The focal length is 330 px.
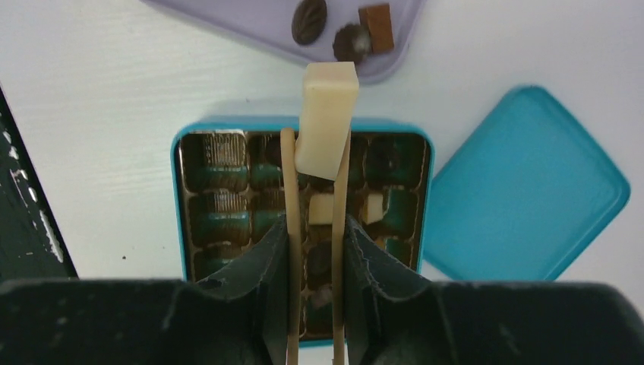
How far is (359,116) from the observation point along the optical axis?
27.8cm

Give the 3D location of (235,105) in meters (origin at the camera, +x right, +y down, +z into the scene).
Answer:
(-0.068, -0.062, 0.261)

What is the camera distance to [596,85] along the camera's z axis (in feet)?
0.985

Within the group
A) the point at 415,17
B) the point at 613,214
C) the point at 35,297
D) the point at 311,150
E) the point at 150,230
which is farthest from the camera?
the point at 613,214

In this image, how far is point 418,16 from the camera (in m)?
0.254

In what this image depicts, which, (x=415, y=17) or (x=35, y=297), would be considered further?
(x=415, y=17)

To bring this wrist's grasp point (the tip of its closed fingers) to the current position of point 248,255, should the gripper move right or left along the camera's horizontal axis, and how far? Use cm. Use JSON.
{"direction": "left", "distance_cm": 1.9}

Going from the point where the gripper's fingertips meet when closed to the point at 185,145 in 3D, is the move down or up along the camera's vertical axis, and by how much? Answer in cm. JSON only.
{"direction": "up", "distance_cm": 4.1}

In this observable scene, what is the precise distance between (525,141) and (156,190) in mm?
332

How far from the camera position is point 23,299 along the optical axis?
3.3cm

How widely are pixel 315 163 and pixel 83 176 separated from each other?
23.9cm

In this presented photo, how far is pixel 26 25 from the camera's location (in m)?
0.226

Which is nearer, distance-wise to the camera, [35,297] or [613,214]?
[35,297]

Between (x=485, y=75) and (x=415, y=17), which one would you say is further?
(x=485, y=75)

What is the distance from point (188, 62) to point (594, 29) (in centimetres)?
34.3

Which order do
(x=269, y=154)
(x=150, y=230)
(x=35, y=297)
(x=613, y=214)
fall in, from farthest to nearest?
(x=613, y=214), (x=150, y=230), (x=269, y=154), (x=35, y=297)

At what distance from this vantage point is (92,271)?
28.4cm

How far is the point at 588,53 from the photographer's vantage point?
290mm

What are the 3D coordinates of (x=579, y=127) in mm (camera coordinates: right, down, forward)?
(243, -53, 306)

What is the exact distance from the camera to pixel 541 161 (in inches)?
12.27

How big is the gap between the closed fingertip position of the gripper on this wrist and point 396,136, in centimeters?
11.2

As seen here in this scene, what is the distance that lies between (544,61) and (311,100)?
286 mm

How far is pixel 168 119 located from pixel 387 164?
0.573 ft

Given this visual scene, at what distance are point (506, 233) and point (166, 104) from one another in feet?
1.103

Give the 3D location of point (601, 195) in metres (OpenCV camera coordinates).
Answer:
(0.287, 0.012, 0.331)

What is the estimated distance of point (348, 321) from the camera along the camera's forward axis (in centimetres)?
10.7

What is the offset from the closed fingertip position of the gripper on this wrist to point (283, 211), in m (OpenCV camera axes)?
(-0.026, 0.003, 0.094)
